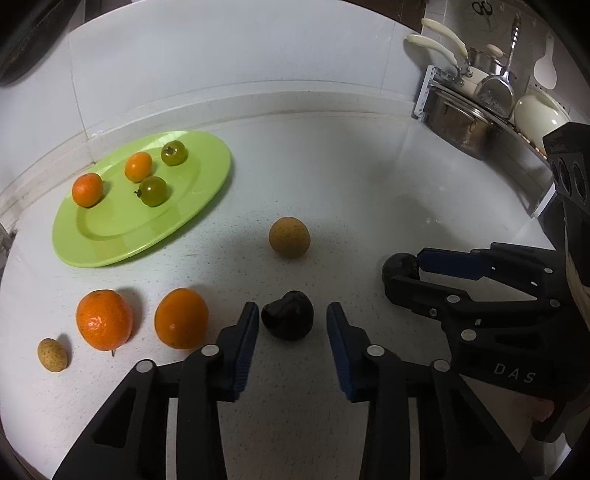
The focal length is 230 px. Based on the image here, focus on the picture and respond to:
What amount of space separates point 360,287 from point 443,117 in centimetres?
49.2

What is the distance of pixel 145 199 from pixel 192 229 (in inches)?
2.14

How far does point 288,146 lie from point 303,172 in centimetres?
6.3

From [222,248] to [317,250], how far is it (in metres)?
0.070

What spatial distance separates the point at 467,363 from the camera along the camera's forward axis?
2.35 inches

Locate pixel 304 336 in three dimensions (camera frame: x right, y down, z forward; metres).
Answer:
(0.007, 0.051, 0.126)

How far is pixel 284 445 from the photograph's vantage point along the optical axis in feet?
0.282

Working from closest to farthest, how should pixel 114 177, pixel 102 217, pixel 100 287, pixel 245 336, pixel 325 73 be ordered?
1. pixel 245 336
2. pixel 100 287
3. pixel 102 217
4. pixel 114 177
5. pixel 325 73

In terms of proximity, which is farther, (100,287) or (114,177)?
(114,177)

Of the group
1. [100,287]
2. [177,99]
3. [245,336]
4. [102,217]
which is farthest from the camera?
[177,99]

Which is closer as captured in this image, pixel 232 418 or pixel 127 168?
pixel 232 418

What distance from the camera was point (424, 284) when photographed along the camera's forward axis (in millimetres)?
108

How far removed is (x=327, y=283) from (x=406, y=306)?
54 mm

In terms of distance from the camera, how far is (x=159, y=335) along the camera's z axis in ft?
0.322

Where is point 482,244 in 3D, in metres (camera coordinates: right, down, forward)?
(0.216, -0.007, 0.190)

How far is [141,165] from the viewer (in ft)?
0.605

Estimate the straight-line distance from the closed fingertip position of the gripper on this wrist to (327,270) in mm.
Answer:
41

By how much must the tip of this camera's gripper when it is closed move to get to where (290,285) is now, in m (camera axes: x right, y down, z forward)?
(-0.001, -0.012, 0.016)

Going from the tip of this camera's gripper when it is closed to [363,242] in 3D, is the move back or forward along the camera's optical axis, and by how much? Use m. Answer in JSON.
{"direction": "forward", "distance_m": 0.044}

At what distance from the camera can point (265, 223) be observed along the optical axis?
179 mm

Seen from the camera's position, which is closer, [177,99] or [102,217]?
[102,217]

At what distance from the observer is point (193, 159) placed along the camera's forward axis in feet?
0.719

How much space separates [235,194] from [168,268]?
9.1cm

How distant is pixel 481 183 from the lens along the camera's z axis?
29.1cm

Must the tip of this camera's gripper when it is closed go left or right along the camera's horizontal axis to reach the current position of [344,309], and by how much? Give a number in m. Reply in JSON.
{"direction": "right", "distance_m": 0.034}

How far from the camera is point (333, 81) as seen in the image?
0.340 m

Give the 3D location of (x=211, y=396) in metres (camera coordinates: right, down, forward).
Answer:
(-0.026, 0.046, 0.058)
